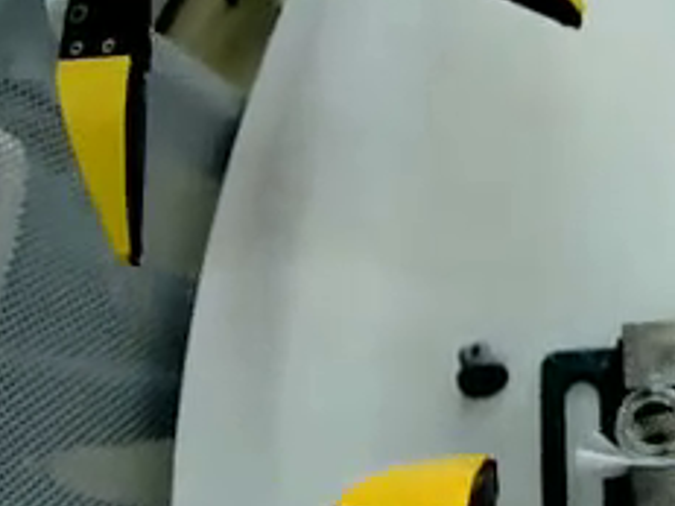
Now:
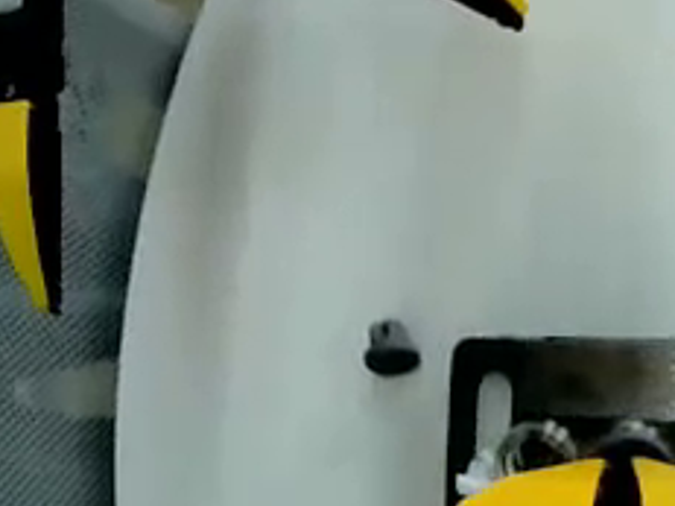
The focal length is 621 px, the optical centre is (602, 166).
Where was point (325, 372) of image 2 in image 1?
[406, 400]
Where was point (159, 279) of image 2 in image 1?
[220, 327]
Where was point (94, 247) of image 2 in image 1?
[143, 303]
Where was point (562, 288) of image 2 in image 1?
[632, 298]
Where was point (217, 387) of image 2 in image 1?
[289, 426]
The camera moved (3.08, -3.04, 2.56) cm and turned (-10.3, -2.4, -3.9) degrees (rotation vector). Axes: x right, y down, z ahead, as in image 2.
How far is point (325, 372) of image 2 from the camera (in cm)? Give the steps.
Same point in image 1: (406, 400)
Lens distortion: too large to triangulate
Estimated depth ≈ 19.0 cm
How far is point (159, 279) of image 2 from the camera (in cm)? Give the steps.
Same point in image 1: (220, 327)
Lens distortion: too large to triangulate
Estimated depth ≈ 20.7 cm
